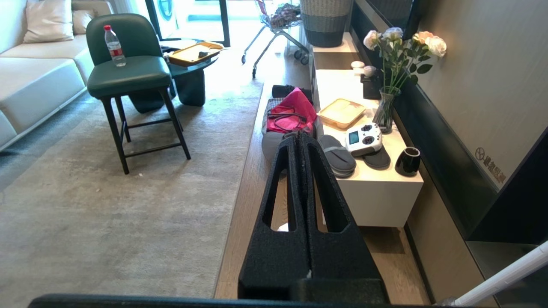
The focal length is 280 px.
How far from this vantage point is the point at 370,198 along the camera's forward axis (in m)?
1.192

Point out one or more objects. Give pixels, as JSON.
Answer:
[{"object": "rolled paper", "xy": [282, 227]}]

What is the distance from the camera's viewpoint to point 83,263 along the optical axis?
1273mm

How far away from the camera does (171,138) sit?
203.6 centimetres

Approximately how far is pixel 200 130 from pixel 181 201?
696 mm

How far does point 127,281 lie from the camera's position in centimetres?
120.3

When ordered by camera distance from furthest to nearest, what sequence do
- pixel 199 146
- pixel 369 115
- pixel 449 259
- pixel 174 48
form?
pixel 174 48, pixel 199 146, pixel 369 115, pixel 449 259

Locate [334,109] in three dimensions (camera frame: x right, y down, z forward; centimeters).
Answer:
(32.4, -23.2, 146.7)

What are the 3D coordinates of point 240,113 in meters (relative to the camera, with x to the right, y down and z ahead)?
(-0.266, -0.324, 2.277)

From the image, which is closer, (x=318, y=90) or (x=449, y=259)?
(x=449, y=259)

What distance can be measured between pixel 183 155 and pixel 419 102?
1.437 m

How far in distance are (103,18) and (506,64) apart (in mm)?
1868

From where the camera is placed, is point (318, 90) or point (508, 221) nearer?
point (508, 221)

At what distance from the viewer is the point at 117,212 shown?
1505 millimetres

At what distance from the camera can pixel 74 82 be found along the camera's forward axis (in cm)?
230.1

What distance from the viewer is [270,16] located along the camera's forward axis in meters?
2.703

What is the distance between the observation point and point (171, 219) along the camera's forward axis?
1.466 meters

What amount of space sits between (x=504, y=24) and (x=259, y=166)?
1.337 m
